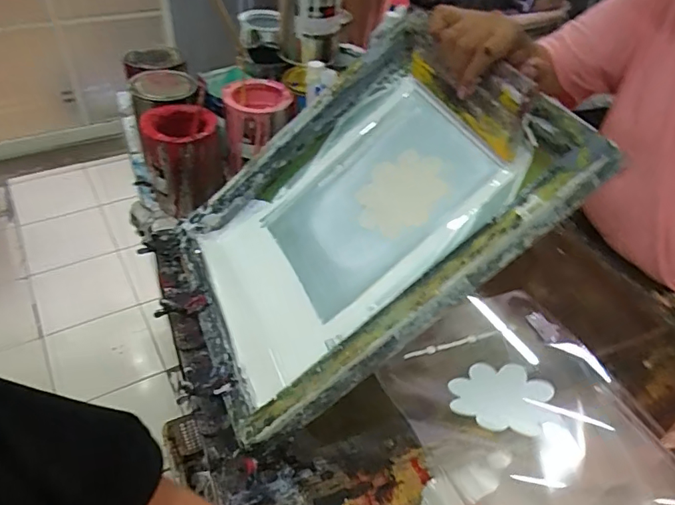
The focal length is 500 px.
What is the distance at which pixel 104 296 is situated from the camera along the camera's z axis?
5.903 feet

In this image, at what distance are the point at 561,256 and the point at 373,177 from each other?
466 millimetres

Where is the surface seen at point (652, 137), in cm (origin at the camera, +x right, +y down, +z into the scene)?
(47.9, -17.4, 76.6)

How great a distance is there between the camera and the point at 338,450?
0.557 meters

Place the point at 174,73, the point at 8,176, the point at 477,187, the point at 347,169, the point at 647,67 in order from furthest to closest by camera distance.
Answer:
the point at 8,176 > the point at 174,73 > the point at 647,67 > the point at 347,169 > the point at 477,187

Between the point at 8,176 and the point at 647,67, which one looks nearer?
the point at 647,67

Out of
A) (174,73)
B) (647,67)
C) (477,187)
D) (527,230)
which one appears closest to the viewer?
(527,230)

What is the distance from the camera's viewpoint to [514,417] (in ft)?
1.705

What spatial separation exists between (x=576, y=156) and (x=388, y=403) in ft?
1.087

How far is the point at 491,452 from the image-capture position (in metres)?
0.556

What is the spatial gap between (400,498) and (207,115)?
0.618 meters

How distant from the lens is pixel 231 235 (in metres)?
0.714

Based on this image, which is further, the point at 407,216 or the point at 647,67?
the point at 647,67

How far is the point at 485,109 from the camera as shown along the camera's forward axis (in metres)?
0.522

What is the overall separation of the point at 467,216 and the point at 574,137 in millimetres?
125

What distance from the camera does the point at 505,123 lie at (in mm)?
506

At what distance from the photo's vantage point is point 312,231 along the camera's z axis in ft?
2.101

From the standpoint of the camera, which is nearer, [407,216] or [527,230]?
[527,230]

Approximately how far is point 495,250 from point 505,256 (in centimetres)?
2.1

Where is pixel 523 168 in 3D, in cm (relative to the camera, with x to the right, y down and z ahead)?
(19.5, -8.8, 52.6)

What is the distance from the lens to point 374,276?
56.0 cm

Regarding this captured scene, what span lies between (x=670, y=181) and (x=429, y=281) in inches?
20.16

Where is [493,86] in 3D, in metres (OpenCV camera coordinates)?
(0.155, -0.165, 0.502)
